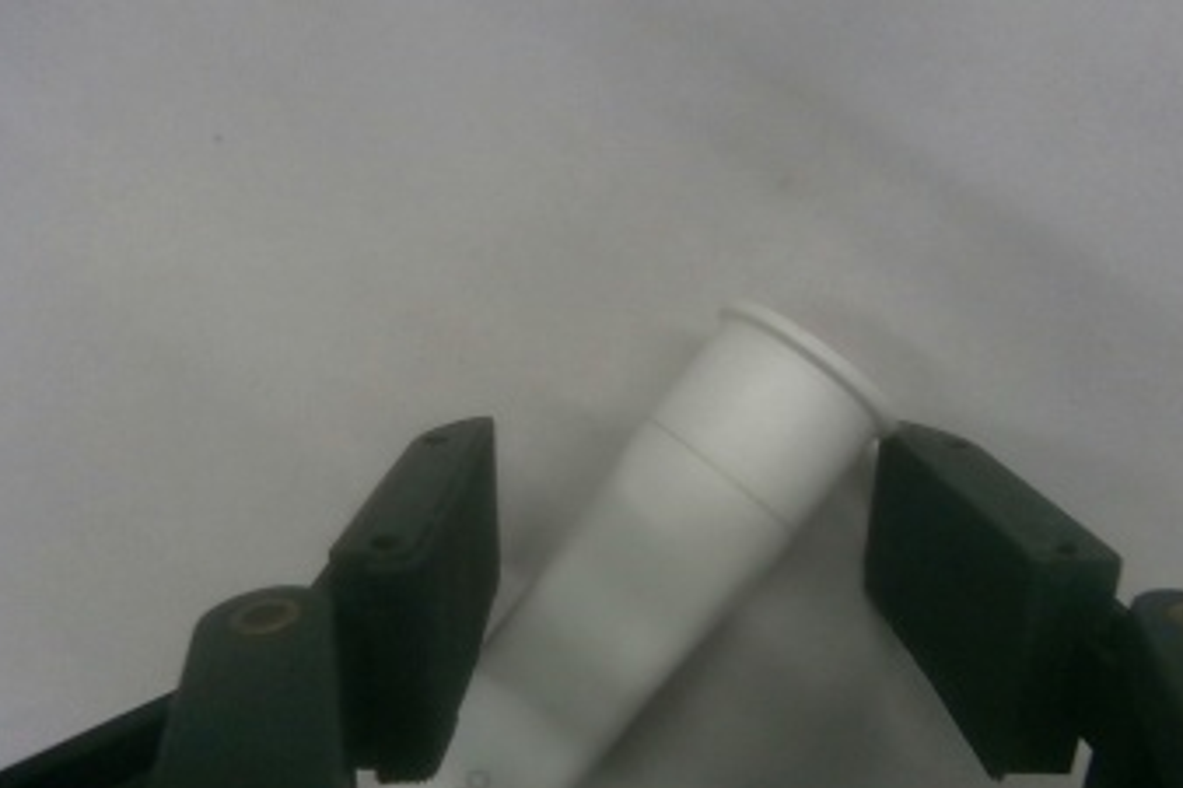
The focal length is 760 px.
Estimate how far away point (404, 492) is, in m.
0.075
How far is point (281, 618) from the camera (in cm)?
6.1
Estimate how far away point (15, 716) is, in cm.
11.7
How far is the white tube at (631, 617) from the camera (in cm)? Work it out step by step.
True span ≈ 2.0 cm
Edges: (553, 559), (685, 657)
Apparent span = √((685 - 553)² + (657 - 559)²) = 164 px
Depth = focal length × true span / apparent span = 760 × 2.0 / 164 = 9.3 cm
